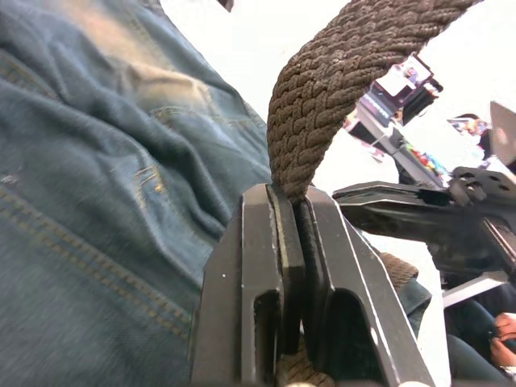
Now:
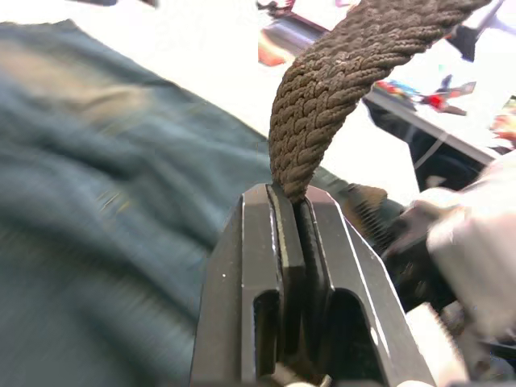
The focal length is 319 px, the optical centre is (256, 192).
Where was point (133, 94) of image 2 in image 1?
[193, 87]
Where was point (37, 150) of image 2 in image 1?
[89, 108]
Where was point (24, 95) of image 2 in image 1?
[94, 52]
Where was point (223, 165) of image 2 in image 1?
hidden
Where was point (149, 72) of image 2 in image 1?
[215, 72]
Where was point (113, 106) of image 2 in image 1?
[172, 91]
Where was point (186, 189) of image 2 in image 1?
[220, 198]
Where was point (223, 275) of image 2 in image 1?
on the gripper
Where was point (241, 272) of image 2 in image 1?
on the gripper
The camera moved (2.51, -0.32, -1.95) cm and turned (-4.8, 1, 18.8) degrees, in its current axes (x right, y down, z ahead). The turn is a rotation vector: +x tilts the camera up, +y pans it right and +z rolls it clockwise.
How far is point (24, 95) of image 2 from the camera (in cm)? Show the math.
In image 1: (94, 52)
Lens distortion: small
Without the rotation = (94, 52) rotated by (4.8, -1, -18.8) degrees = (39, 82)
Disparity in x = 39 - 24 = 15 px
Pixels from centre = 39 - 256 = -217 px
Depth = (focal length · move right - pixels from centre · move ahead) / disparity = (319 · 2.51 - (-217) · (-1.95)) / 15 = (800.69 - 423.15) / 15 = 377.54 / 15 = 25.2 cm
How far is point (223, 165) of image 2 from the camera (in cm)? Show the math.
In image 1: hidden, so can't triangulate
Estimated depth ≈ 29.4 cm
